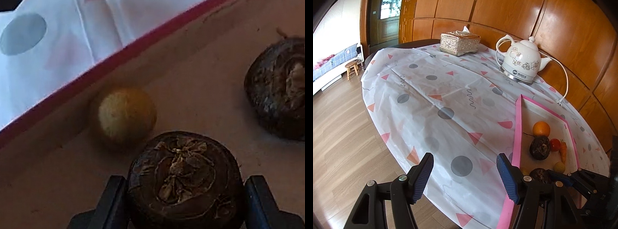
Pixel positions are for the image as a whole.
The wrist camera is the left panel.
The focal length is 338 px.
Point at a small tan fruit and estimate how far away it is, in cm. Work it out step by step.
Position in the image: (126, 117)
Edge pixels: (90, 119), (156, 119)
Span in pixels = 156 - 90 = 66 px
Physical span: about 2.5 cm
Depth = focal length * physical span / span in pixels = 338 * 2.5 / 66 = 12.8 cm
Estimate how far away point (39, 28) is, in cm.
17.3
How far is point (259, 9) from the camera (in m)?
0.182
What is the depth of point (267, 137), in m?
0.143
